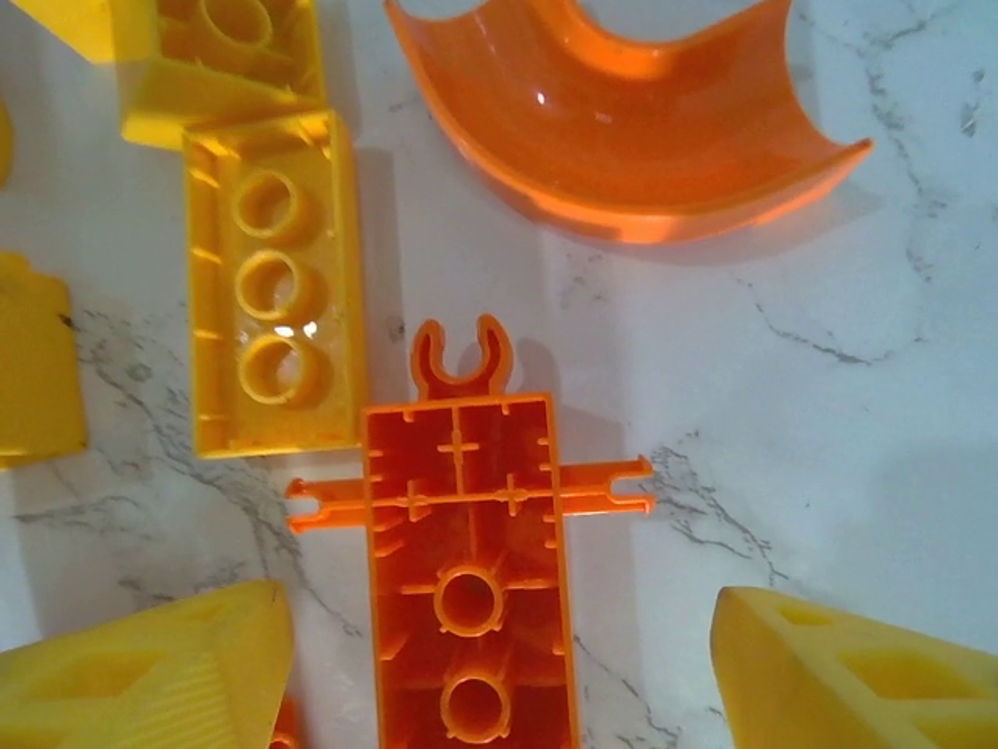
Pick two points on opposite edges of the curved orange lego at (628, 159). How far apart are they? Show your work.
Real size ≈ 3.4 cm
Edges: (628, 41), (628, 241)
Size in the image = 241 - 41 = 200 px
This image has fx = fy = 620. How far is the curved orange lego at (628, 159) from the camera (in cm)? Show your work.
Distance = focal length × real size / size in the image = 620 × 3.4 / 200 = 10.5 cm
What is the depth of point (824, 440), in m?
0.113
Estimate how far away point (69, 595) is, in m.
0.128
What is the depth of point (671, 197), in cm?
10.5
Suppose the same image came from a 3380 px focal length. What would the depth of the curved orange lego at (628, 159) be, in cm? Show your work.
Distance = focal length × real size / size in the image = 3380 × 3.4 / 200 = 57.5 cm
